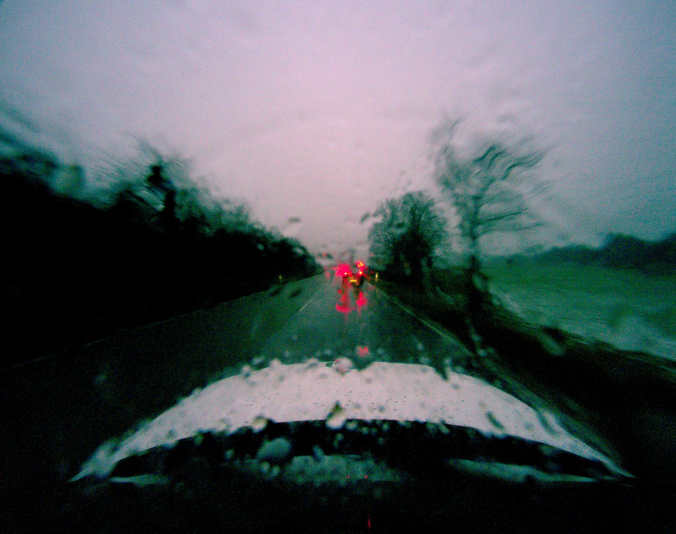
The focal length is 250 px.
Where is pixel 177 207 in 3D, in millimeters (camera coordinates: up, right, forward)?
(3695, -10775, 16472)

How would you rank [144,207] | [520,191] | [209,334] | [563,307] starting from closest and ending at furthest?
[209,334]
[520,191]
[144,207]
[563,307]

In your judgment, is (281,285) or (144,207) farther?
(281,285)

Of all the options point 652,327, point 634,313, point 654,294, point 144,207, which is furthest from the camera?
point 654,294

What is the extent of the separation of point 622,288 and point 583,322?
31838 millimetres

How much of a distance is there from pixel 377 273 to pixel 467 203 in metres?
14.0

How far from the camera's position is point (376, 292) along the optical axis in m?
24.6

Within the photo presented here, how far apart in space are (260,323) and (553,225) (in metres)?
11.2

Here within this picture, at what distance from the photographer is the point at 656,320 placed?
17.8 m

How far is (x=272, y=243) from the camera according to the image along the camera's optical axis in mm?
37892

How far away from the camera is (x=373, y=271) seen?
24776 mm

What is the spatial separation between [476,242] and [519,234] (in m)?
2.32

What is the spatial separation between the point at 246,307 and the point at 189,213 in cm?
1076

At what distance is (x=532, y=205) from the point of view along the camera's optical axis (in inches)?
443

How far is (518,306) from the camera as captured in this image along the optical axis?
2452 centimetres

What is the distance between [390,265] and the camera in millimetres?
45577

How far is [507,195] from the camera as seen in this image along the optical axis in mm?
10660

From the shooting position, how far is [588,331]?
605 inches

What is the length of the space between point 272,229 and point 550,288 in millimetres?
45776

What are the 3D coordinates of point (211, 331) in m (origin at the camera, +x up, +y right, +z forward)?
(-1.62, -3.27, 6.31)

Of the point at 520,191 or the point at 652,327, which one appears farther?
the point at 652,327

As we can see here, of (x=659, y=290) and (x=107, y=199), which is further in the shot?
(x=659, y=290)

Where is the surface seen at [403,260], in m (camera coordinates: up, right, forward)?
(0.88, 10.82, 44.79)
